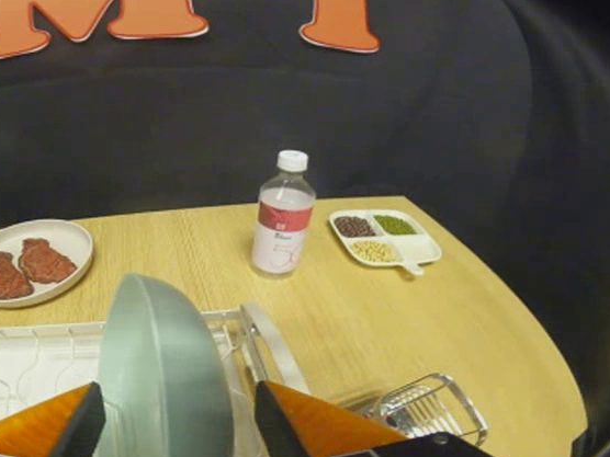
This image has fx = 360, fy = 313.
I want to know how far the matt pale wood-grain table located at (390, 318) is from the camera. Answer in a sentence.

From the viewpoint of this photo, the matt pale wood-grain table located at (390, 318) is 0.412 m away.

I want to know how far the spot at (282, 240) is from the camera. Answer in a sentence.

From the viewpoint of this photo, the spot at (282, 240) is 0.391 m away.

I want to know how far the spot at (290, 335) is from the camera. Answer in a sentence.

From the viewpoint of this photo, the spot at (290, 335) is 0.357 m away.

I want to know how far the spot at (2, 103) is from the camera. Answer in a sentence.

From the viewpoint of this photo, the spot at (2, 103) is 0.371 m away.

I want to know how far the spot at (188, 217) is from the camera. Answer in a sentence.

From the viewpoint of this photo, the spot at (188, 217) is 0.527 m away.

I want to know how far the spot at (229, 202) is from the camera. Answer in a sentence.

From the viewpoint of this photo, the spot at (229, 202) is 0.611 m away.

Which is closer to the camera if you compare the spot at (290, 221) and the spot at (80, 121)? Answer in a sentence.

Looking at the spot at (290, 221) and the spot at (80, 121), what sits nearer the lens is the spot at (290, 221).

